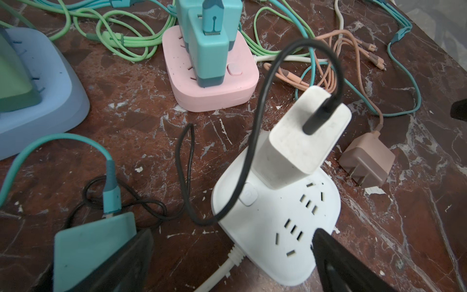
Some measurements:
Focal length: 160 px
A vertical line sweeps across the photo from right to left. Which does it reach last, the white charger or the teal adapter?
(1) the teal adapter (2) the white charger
(1) the teal adapter
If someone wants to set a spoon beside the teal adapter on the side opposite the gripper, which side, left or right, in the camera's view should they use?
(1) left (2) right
(1) left
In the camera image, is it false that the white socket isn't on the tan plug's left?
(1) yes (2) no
(1) yes
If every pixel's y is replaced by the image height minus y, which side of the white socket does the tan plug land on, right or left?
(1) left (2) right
(2) right
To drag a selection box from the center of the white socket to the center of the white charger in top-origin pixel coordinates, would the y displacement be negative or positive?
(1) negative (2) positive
(1) negative
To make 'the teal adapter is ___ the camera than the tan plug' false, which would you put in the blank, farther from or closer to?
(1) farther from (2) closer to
(1) farther from
